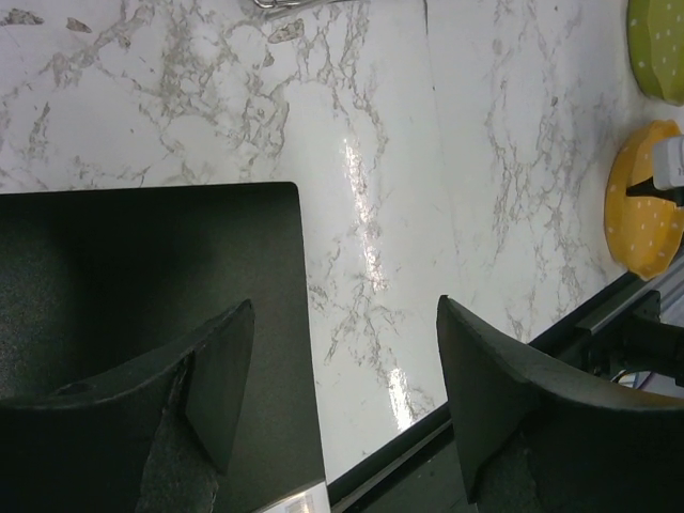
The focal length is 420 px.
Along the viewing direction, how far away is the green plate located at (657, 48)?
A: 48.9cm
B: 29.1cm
A
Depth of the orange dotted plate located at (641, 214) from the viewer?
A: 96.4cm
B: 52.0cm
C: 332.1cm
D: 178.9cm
B
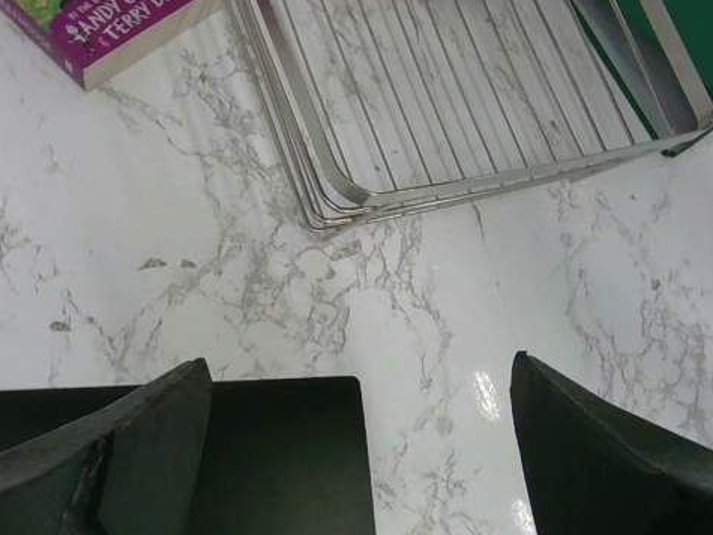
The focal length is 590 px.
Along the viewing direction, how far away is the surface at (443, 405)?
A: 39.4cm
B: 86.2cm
A
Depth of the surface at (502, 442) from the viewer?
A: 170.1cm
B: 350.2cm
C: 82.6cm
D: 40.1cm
D
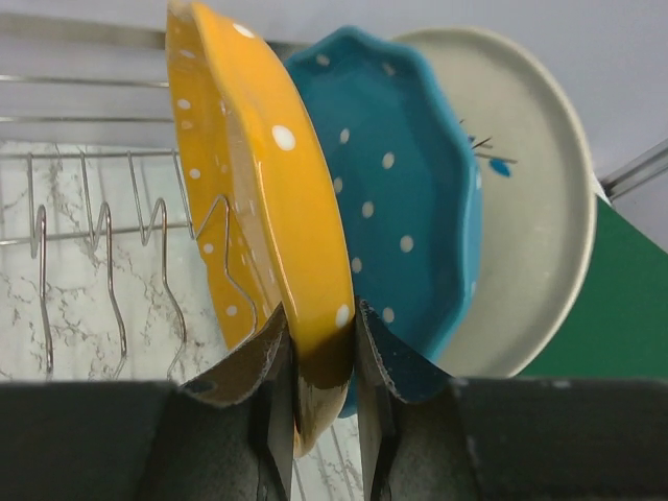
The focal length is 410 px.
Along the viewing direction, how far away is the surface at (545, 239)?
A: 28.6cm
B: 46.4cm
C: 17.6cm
C
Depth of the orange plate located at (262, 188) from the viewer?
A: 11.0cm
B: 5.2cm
A
